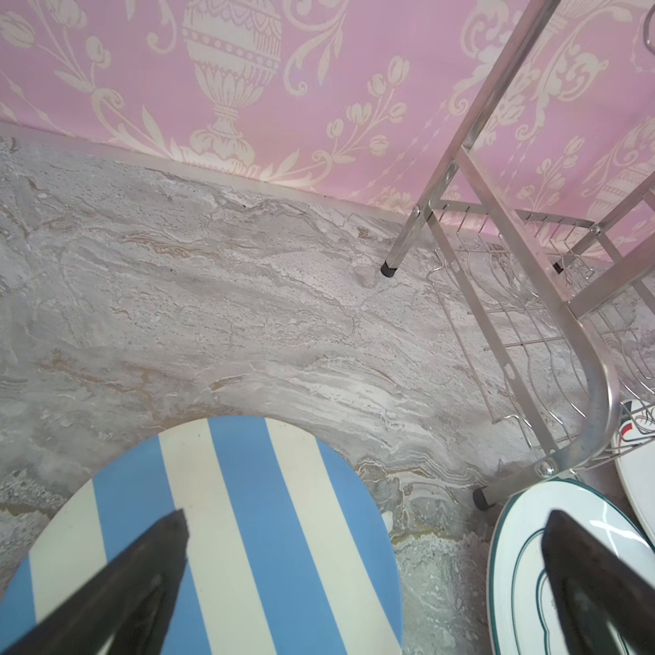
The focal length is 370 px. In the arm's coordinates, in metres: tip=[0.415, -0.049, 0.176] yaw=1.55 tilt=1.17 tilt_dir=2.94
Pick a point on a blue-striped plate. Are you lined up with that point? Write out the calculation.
Blue-striped plate: at (240, 511)
Spot straight below the gripper: (250, 590)
Gap right in the image ≈ -0.013 m
Gap up in the image ≈ 0.038 m
Image right, in the arm's axes = (cos(yaw), sin(yaw)) = (cos(1.55), sin(1.55)) = (0.021, 1.000)
Image up, in the arm's axes = (-sin(yaw), cos(yaw)) = (-1.000, 0.021)
Move = gap right × image right + gap up × image up = -0.013 × (0.021, 1.000) + 0.038 × (-1.000, 0.021) = (-0.038, -0.012) m
Target = tip + move = (0.415, -0.049) + (-0.038, -0.012) = (0.377, -0.061) m
Length of the move = √((-0.038)² + (-0.012)²) = 0.040 m
Lined up (within 0.02 m)? 0.040 ≥ 0.02, so no
